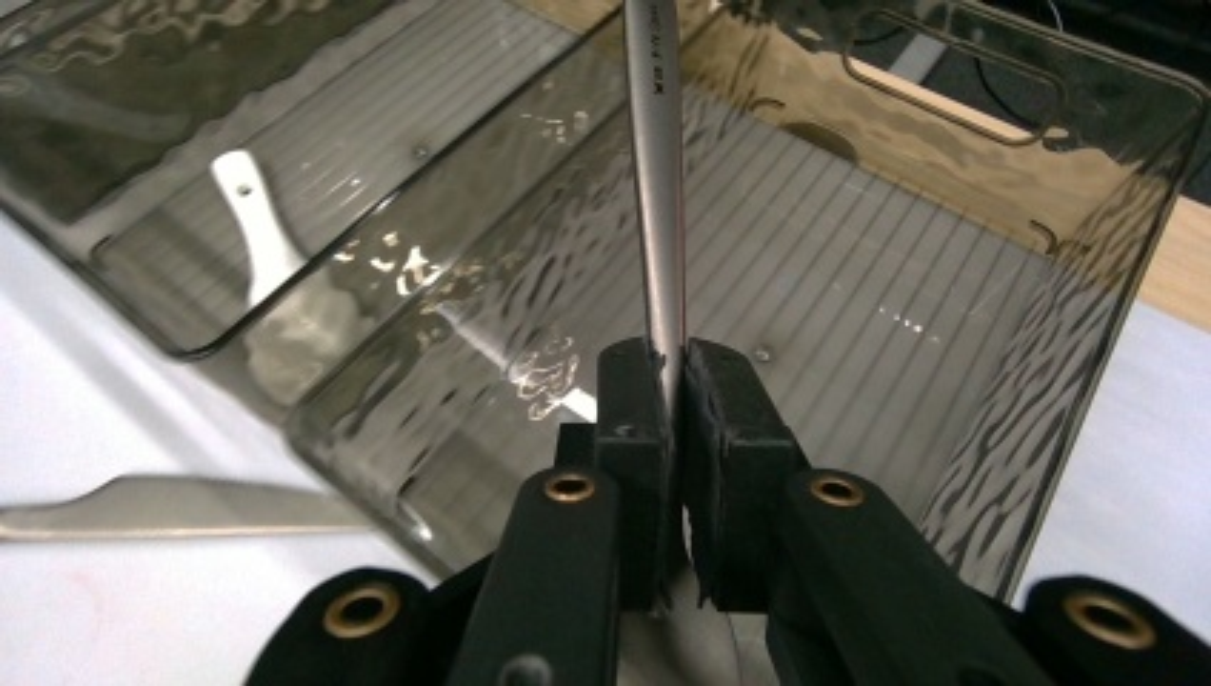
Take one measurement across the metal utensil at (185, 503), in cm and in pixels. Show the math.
True size ≈ 2.0 cm
Opposite edges: (185, 478), (185, 535)
Size in the image = 535 − 478 = 57 px
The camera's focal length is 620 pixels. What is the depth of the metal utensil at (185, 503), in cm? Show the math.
Depth = focal length × true size / size in the image = 620 × 2.0 / 57 = 21.8 cm
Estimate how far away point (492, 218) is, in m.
0.228
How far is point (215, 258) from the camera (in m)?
0.263
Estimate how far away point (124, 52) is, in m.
0.250
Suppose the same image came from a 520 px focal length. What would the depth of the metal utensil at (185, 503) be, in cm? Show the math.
Depth = focal length × true size / size in the image = 520 × 2.0 / 57 = 18.2 cm
